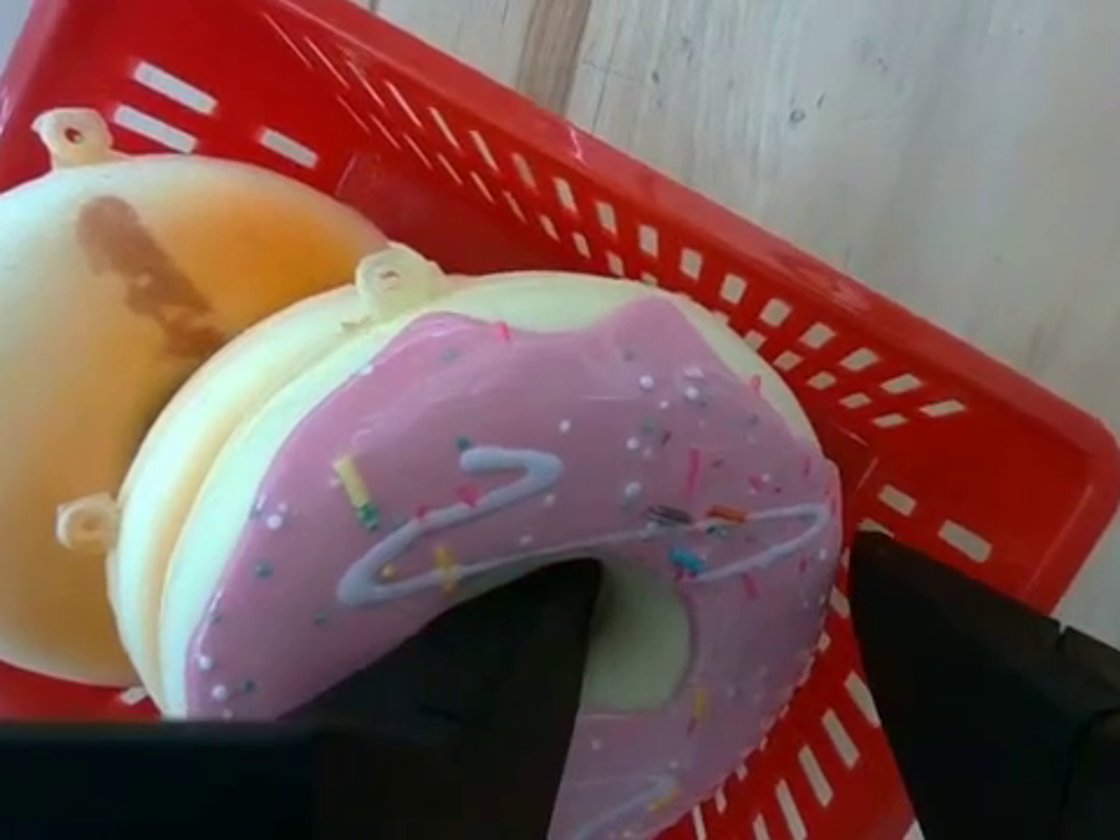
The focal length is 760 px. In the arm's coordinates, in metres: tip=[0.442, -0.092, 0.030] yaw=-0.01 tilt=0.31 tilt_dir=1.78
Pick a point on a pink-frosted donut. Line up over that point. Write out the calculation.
Pink-frosted donut: at (486, 488)
Where the gripper would land: (725, 558)
Gap right in the image ~ -0.023 m
Gap up in the image ~ 0.015 m
Image right, in the arm's axes = (cos(yaw), sin(yaw)) = (cos(-0.01), sin(-0.01)) = (1.000, -0.010)
Image up, in the arm's axes = (-sin(yaw), cos(yaw)) = (0.010, 1.000)
Move = gap right * image right + gap up * image up = -0.023 * (1.000, -0.010) + 0.015 * (0.010, 1.000) = (-0.023, 0.015) m
Goal = tip + move = (0.442, -0.092) + (-0.023, 0.015) = (0.419, -0.077) m
Length of the move = sqrt((-0.023)**2 + 0.015**2) = 0.027 m
Lined up already (within 0.02 m)? 0.027 >= 0.02, so no
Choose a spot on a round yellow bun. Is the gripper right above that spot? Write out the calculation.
Round yellow bun: at (64, 400)
Where the gripper would land: (725, 558)
Gap right in the image ~ -0.081 m
Gap up in the image ~ 0.024 m
Image right, in the arm's axes = (cos(yaw), sin(yaw)) = (cos(-0.01), sin(-0.01)) = (1.000, -0.010)
Image up, in the arm's axes = (-sin(yaw), cos(yaw)) = (0.010, 1.000)
Move = gap right * image right + gap up * image up = -0.081 * (1.000, -0.010) + 0.024 * (0.010, 1.000) = (-0.081, 0.025) m
Goal = tip + move = (0.442, -0.092) + (-0.081, 0.025) = (0.361, -0.067) m
Length of the move = sqrt((-0.081)**2 + 0.025**2) = 0.085 m
Lined up (within 0.02 m)? 0.085 >= 0.02, so no
